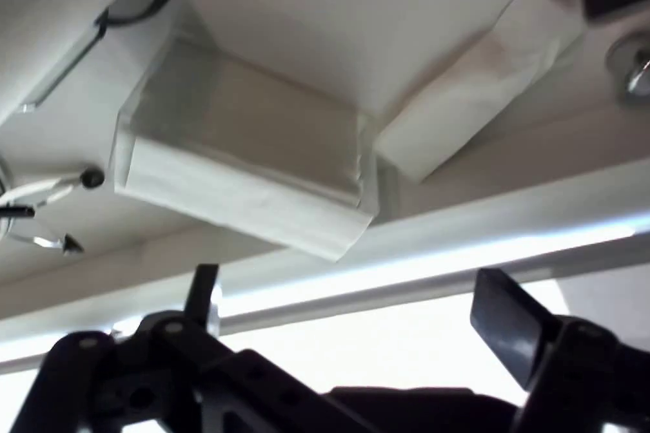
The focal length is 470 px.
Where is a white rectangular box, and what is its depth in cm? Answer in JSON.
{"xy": [253, 122], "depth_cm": 48.2}
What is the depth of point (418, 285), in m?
0.620
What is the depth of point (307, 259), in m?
0.664
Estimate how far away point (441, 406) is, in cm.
9.2
